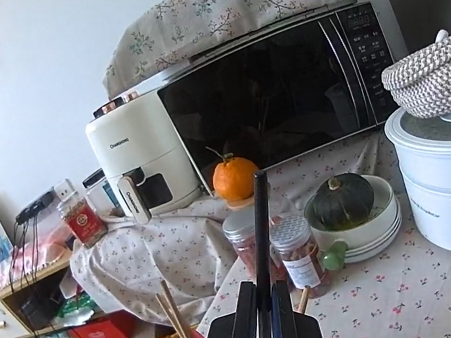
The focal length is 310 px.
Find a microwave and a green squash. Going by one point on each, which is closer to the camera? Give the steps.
Microwave: at (284, 92), depth: about 54.9 cm
Green squash: at (340, 203), depth: about 45.8 cm
Comparison: 45.8 < 54.9
Answer: green squash
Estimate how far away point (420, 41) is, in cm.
65.7
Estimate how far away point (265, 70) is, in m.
0.527
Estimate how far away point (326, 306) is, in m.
0.429
